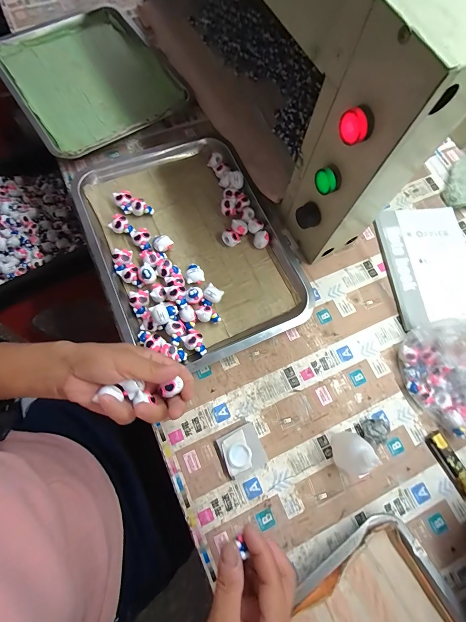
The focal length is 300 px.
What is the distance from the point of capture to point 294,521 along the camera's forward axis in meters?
0.35

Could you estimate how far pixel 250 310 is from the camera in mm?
421

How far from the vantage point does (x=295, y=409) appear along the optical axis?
1.283ft

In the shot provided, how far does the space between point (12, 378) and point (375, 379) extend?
437mm

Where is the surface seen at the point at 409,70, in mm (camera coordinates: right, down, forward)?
(125, -170, 210)

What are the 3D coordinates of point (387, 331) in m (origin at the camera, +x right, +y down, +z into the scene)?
(0.224, 0.029, 0.429)

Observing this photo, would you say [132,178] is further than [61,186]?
No

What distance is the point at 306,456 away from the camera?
0.38m

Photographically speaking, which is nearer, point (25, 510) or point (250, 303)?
point (25, 510)

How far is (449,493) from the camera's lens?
37.3 centimetres

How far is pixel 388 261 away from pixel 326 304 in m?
0.12

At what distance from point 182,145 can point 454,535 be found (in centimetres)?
65.8

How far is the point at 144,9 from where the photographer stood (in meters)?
0.61

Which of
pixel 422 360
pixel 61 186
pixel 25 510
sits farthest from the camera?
pixel 61 186

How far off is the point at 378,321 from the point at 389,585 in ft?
1.03

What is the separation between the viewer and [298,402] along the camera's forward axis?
0.39 m

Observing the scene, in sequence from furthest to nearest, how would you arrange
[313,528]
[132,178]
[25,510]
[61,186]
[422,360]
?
[61,186] → [132,178] → [422,360] → [313,528] → [25,510]

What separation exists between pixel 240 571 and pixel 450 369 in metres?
0.35

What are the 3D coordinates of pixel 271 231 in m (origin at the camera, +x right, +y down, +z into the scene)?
(0.058, -0.120, 0.452)

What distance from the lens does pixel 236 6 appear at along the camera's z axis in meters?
0.55

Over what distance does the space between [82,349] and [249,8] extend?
2.176 ft

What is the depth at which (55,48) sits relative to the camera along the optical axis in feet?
1.83

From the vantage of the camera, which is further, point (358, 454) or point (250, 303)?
point (250, 303)
